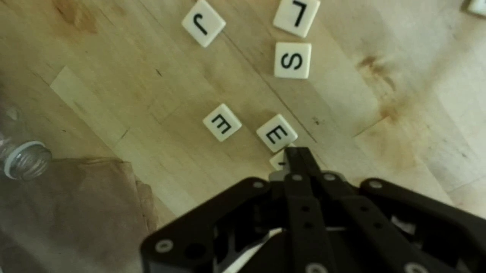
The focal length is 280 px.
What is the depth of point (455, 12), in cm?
13.2
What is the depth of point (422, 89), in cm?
14.7
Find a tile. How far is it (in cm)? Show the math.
Location: (221, 122)
Edges: (212, 111), (232, 134)
Span in pixels = sqrt((232 - 212)**2 + (134 - 111)**2) = 30 px
Real span ~ 1.9 cm
Depth = focal length * real span / span in pixels = 280 * 1.9 / 30 = 17.7 cm
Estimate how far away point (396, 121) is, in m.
0.156
